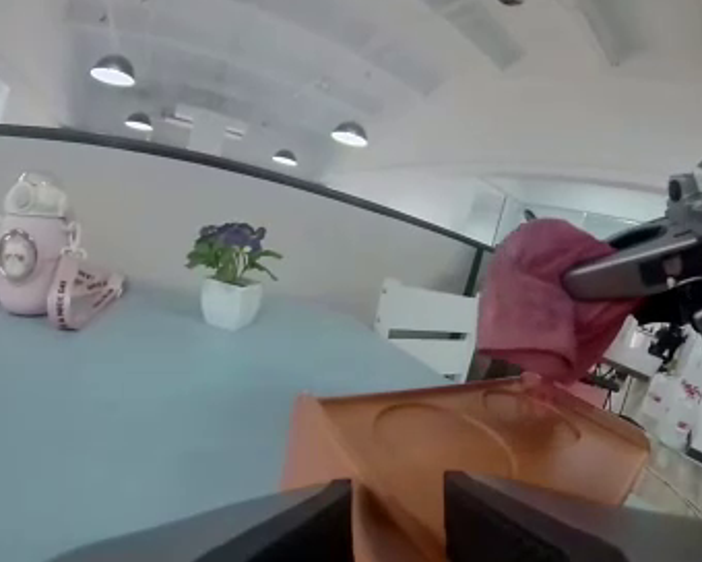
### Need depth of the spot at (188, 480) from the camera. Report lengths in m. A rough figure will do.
0.17 m.

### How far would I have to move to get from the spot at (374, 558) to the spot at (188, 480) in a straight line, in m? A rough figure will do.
0.15 m.

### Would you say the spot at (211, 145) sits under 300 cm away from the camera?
No.

